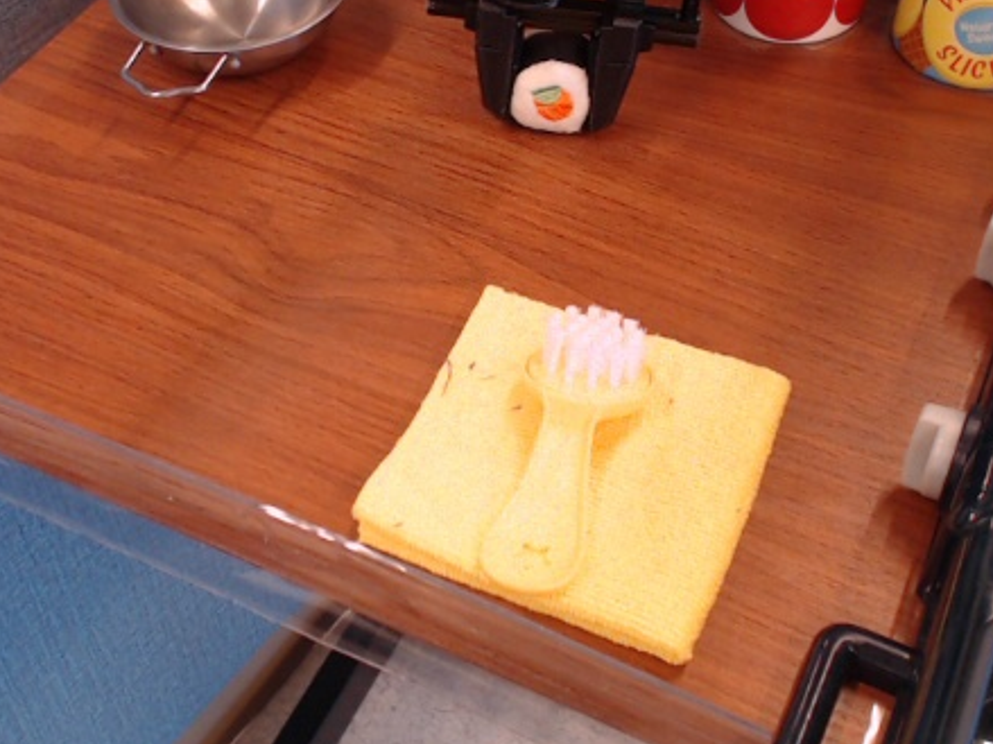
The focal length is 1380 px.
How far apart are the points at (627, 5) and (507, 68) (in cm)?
5.0
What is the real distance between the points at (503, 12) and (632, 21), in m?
0.05
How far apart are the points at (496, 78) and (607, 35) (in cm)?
4.7
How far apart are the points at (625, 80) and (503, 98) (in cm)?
4.8
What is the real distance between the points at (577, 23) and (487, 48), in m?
0.03
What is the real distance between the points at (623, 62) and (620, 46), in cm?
0.7
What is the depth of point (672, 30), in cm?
50.0
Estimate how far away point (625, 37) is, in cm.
49.4
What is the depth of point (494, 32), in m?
0.50
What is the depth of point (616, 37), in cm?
49.5
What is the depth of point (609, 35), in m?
0.49
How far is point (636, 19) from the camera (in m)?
0.49
